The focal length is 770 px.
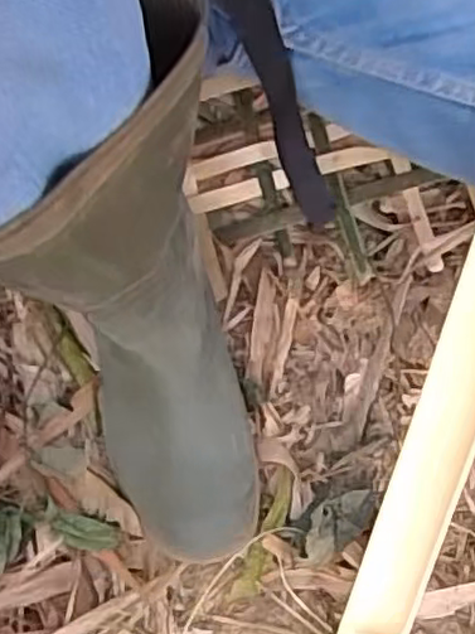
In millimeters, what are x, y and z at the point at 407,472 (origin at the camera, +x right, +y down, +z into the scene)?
(93, 84, 407)

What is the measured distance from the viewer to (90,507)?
546 mm

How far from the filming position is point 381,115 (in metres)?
0.519

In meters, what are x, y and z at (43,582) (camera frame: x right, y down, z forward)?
(-0.142, 0.193, 0.545)

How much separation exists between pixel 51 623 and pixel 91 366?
0.619 ft

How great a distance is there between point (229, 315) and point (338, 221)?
0.107 m

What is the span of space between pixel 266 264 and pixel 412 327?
0.122 meters

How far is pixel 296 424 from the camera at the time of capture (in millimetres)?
555

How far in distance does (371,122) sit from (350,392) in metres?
0.175

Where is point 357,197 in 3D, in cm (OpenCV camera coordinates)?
(9.0, -8.3, 59.7)

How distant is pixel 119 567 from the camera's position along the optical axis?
52.5cm

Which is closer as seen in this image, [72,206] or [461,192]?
[72,206]

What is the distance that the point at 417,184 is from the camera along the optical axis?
59.7 centimetres

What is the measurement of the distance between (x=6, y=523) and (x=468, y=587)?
1.085ft

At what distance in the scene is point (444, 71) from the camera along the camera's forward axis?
467 millimetres

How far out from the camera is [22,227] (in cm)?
28.1

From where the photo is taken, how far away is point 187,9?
297 millimetres

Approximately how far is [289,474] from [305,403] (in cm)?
5.3

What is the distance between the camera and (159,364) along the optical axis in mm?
494
